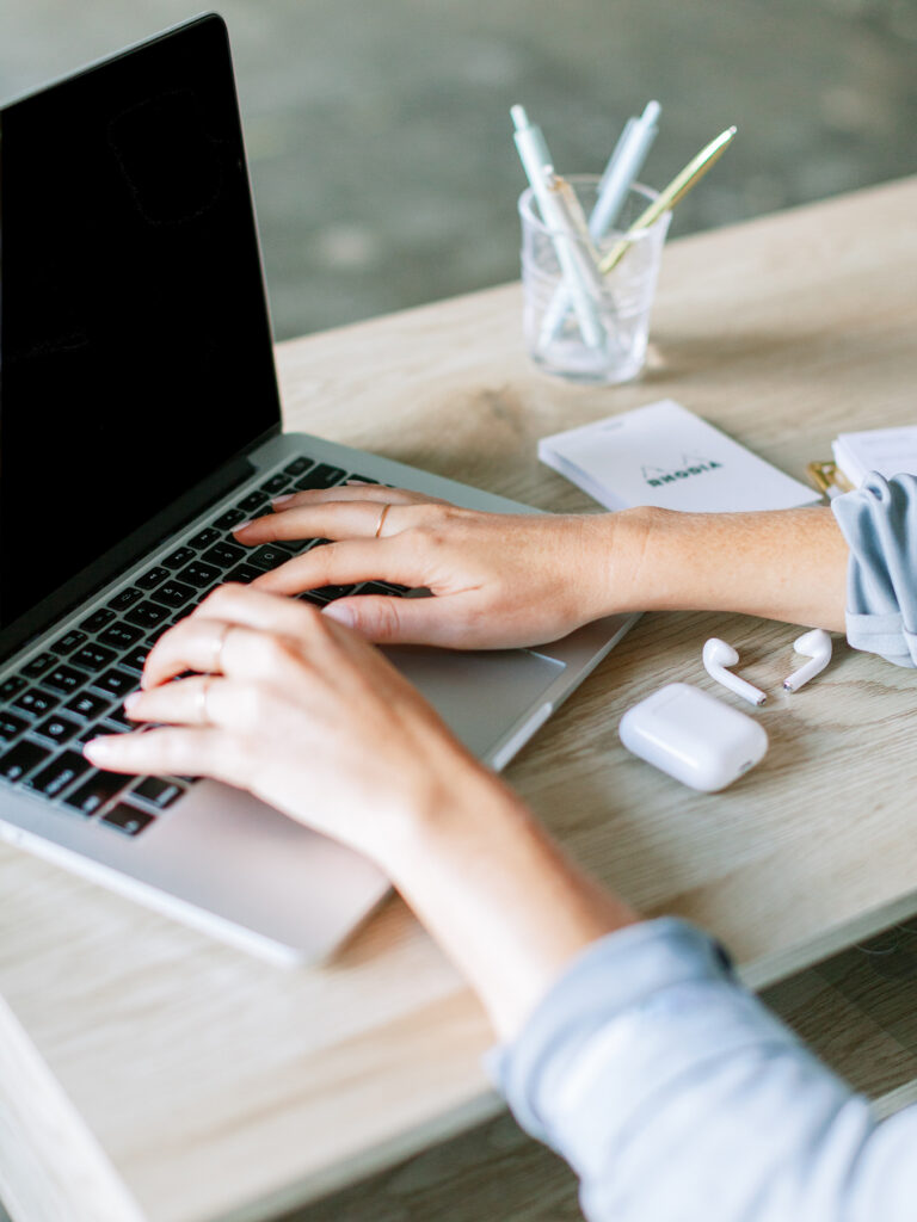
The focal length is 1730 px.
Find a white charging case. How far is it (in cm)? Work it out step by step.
Position in the image: (694, 736)
Opposite edges: (621, 717), (763, 757)
Size in pixels = √((763 - 621)² + (757 - 717)²) = 148 px
True size ≈ 5.1 cm
Depth = focal length · true size / size in pixels = 1730 · 5.1 / 148 = 59.6 cm
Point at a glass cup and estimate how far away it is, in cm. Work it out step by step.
Position in the image: (584, 296)
Opposite edges: (584, 382), (595, 176)
Size in pixels = √((595 - 584)² + (382 - 176)²) = 206 px
True size ≈ 9.4 cm
Depth = focal length · true size / size in pixels = 1730 · 9.4 / 206 = 78.9 cm
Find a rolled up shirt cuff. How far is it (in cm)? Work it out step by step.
Position in the image: (599, 1010)
Opposite edges: (504, 1092), (697, 929)
Size in pixels = √((697 - 504)² + (1092 - 929)²) = 253 px
True size ≈ 7.4 cm
Depth = focal length · true size / size in pixels = 1730 · 7.4 / 253 = 50.6 cm
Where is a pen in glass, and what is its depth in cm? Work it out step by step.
Position in the image: (610, 197)
Opposite edges: (542, 341), (654, 102)
Size in pixels = √((654 - 542)² + (341 - 102)²) = 264 px
True size ≈ 11.9 cm
Depth = focal length · true size / size in pixels = 1730 · 11.9 / 264 = 78.0 cm
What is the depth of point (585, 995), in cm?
50.7
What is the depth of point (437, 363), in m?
0.82
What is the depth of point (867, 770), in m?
0.61
